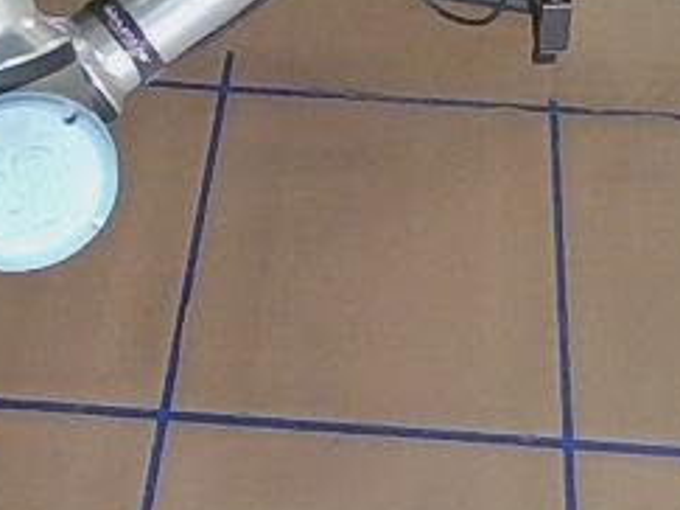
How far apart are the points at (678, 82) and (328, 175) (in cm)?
44.6
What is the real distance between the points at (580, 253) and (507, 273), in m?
0.085
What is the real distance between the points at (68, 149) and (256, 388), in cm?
48.6
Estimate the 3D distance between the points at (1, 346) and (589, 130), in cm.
69.5
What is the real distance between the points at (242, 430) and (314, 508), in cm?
10.4
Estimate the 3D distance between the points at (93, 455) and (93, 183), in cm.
47.0
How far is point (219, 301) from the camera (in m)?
1.092
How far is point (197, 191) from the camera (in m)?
1.169
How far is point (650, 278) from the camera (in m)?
1.110
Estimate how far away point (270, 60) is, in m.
1.280
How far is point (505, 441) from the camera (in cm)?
100.7
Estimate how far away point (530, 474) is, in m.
0.988
